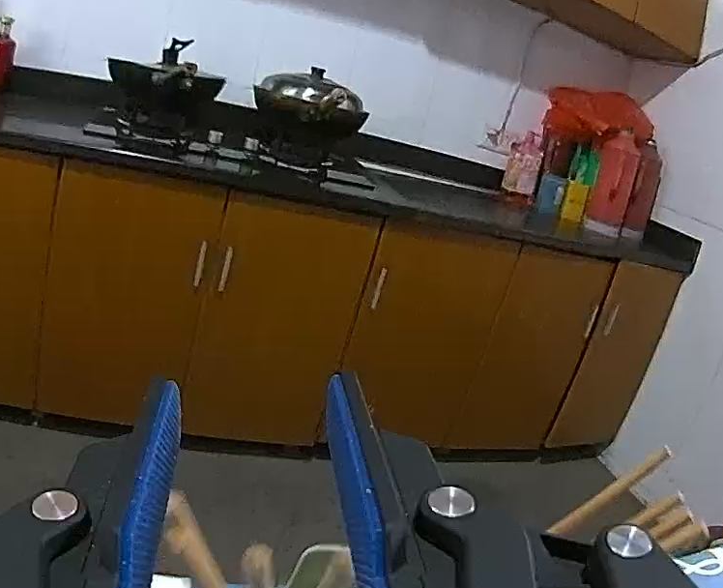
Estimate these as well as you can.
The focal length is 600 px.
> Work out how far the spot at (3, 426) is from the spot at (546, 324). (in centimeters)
Just about 155.4 cm.
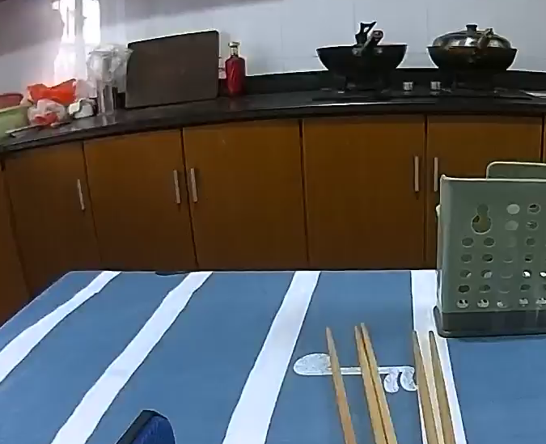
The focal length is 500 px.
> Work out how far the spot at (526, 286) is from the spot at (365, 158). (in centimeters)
Just about 116.2 cm.
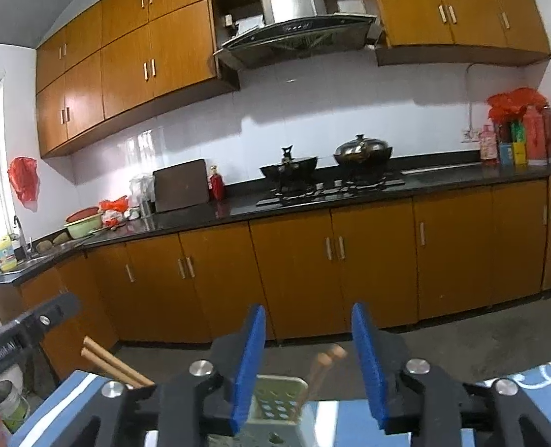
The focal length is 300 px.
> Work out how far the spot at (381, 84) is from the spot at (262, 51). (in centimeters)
Just about 75.9 cm.
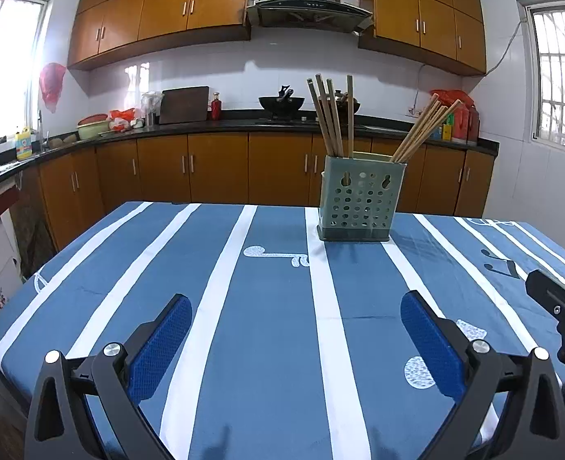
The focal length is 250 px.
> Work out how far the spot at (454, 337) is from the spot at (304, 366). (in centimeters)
Just about 16.9 cm.
